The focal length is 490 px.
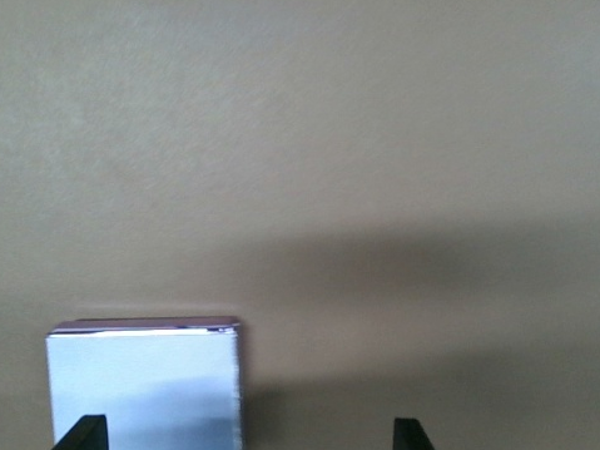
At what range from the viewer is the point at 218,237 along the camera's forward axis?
19.7 cm

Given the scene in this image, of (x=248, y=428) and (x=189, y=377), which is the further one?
(x=248, y=428)

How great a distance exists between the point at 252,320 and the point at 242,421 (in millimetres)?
45

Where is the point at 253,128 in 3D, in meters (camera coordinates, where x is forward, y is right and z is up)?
(0.194, -0.019, 0.038)

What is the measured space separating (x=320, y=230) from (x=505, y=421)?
11.4 centimetres

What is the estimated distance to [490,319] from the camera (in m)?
0.20

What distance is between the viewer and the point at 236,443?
184 mm

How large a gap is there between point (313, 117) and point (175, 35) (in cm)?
6.2

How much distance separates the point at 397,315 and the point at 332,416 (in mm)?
52

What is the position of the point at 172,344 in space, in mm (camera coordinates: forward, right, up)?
(181, -49, -45)

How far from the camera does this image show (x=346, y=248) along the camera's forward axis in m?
0.20

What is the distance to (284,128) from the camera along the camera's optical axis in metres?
0.20

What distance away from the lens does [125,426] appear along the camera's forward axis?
18.2 cm

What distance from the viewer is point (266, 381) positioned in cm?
20.2

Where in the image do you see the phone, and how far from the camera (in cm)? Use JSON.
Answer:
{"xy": [147, 421], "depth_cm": 18.2}

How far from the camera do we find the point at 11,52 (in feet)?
0.63
